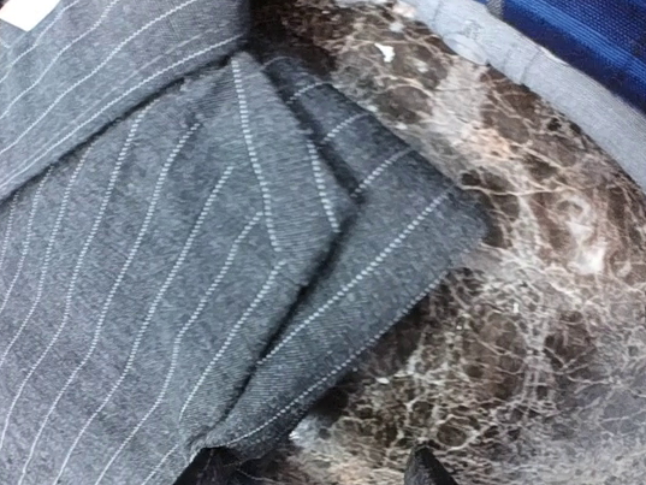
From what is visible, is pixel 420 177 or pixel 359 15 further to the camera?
pixel 359 15

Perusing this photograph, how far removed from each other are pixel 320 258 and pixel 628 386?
87mm

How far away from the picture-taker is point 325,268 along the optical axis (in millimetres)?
83

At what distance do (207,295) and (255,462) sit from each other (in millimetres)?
53

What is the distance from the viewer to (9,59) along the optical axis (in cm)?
8.9

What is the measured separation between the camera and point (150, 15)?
75mm

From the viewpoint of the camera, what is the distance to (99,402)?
3.80 inches

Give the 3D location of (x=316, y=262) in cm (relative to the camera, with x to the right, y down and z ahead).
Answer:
(-0.1, 0.4, 8.1)

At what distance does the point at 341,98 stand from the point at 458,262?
46 mm

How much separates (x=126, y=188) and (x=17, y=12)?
8.2 cm

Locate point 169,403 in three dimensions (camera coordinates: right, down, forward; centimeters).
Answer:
(-3.9, 4.0, 9.3)

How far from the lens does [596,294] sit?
0.282 feet

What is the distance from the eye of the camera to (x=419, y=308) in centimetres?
9.6

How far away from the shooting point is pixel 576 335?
0.087 m

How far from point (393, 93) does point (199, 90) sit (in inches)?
1.88

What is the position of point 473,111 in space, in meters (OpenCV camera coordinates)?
(0.037, -0.033, 0.094)

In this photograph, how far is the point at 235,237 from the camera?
0.086 metres

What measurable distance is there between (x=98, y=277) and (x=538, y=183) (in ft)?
0.370

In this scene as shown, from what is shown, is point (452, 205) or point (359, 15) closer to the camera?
point (452, 205)

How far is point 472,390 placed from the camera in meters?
0.092
